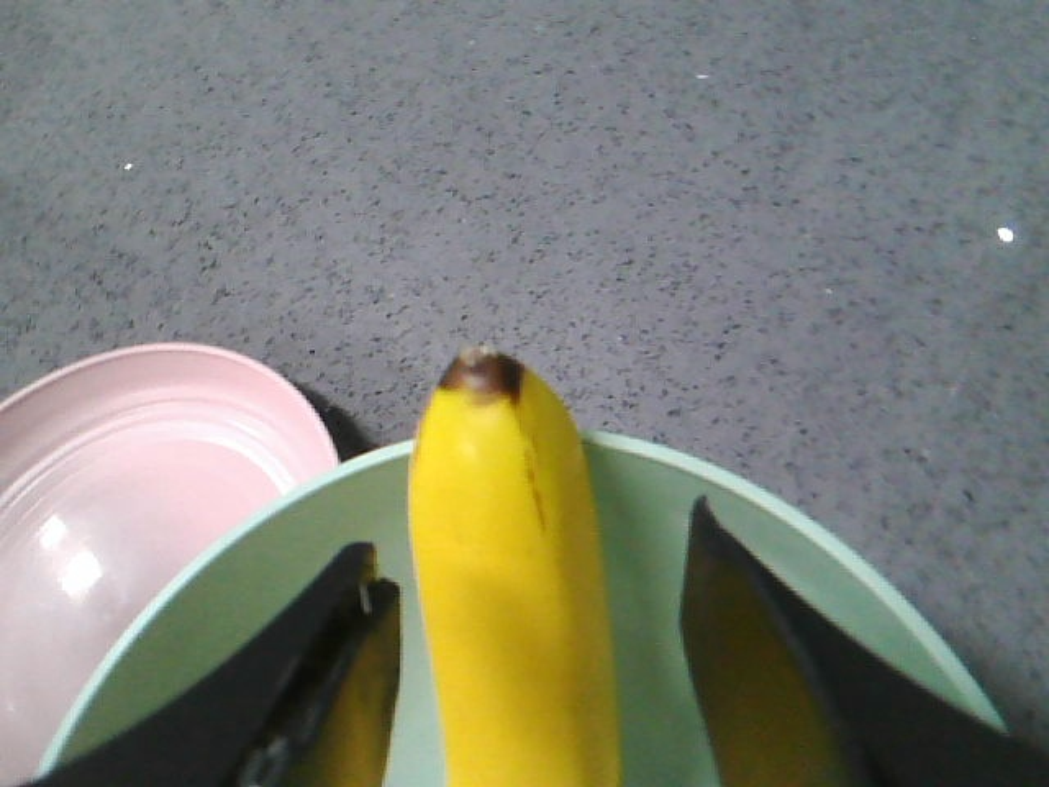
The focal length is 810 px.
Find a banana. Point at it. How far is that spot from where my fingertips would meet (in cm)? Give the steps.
Where the fingertips would meet: pixel (540, 596), depth ≈ 11.7 cm
Banana: pixel (500, 499), depth ≈ 15.7 cm
Ahead = object depth − fingertip depth = 15.7 − 11.7 = 4.0 cm
Right of the fingertips ≈ -0.7 cm
Down from the fingertips ≈ -0.8 cm
Total distance = √(ahead² + right² + down²) = √(4.0² + (-0.7)² + (-0.8)²) = 4.1 cm
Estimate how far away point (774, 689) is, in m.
0.08
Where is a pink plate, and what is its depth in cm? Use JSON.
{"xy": [140, 451], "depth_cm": 32.1}
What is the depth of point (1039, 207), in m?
0.31
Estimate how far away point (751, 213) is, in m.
0.33
